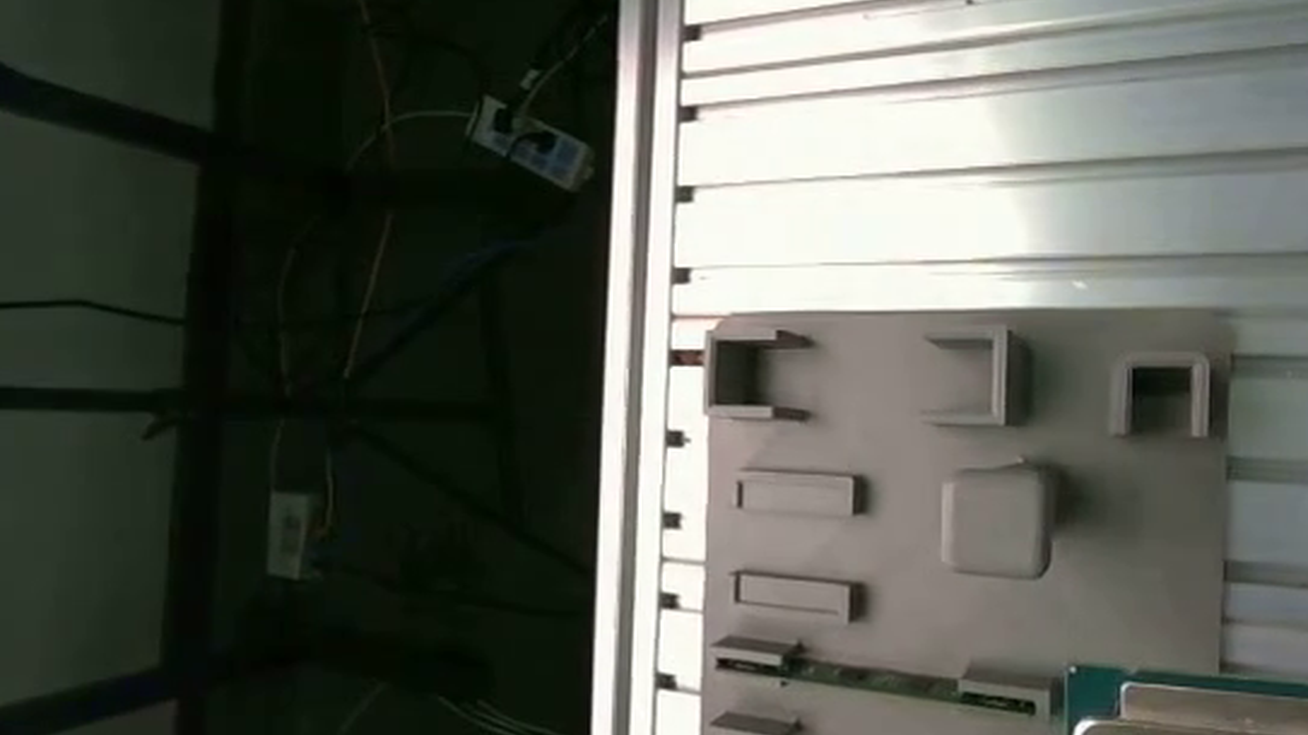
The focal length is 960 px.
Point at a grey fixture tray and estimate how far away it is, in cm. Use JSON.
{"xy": [962, 504], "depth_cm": 23.5}
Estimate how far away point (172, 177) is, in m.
1.535
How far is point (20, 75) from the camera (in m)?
1.321
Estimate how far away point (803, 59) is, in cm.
35.9
